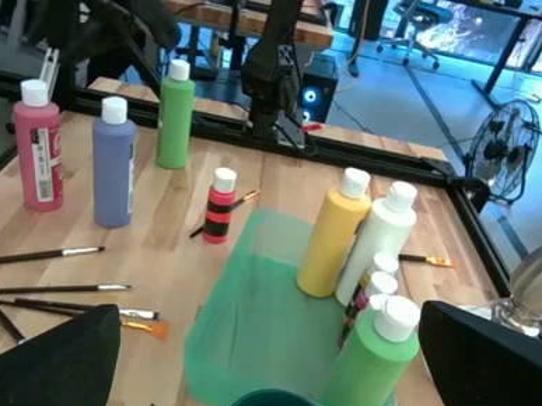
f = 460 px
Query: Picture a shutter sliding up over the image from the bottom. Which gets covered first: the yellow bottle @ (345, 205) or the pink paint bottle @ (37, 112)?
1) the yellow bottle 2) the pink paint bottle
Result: 1
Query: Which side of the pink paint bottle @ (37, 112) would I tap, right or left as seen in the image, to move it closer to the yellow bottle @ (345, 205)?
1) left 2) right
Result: 1
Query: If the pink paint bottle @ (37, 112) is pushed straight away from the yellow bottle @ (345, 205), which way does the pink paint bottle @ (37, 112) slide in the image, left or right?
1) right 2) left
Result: 2
